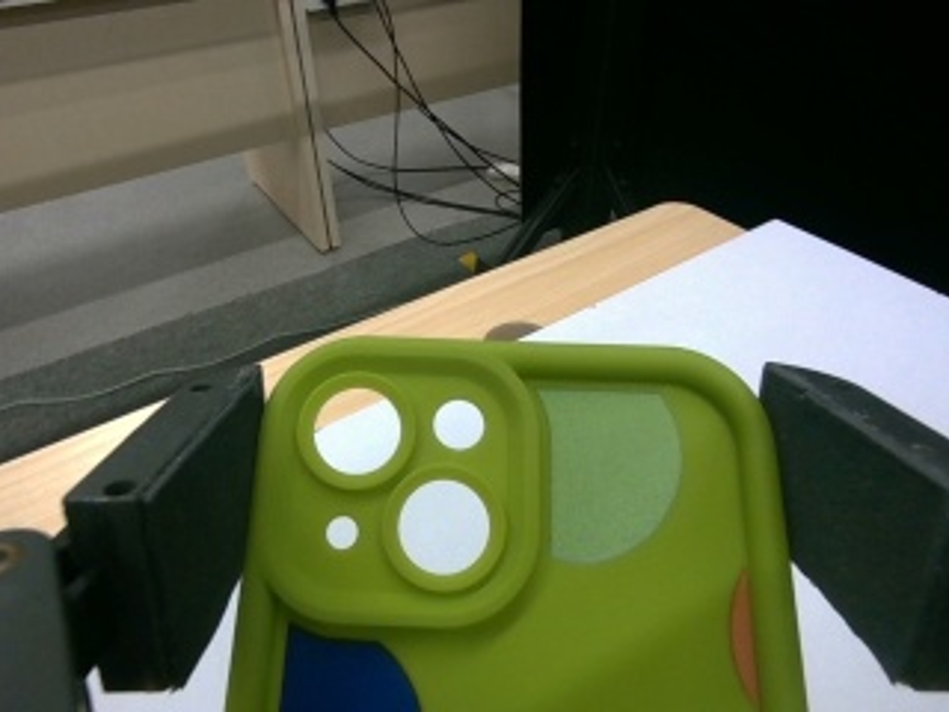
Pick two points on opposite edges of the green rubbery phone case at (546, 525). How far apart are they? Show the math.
True size: about 7.0 cm
Opposite edges: (250, 525), (781, 525)
Size in the image = 781 - 250 = 531 px
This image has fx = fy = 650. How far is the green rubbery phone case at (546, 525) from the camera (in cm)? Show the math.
Depth = focal length * true size / size in the image = 650 * 7.0 / 531 = 8.6 cm
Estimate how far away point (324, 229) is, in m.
1.677
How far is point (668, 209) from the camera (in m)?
0.566
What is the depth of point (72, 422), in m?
1.277
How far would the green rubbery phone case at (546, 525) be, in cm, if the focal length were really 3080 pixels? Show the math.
Depth = focal length * true size / size in the image = 3080 * 7.0 / 531 = 40.6 cm
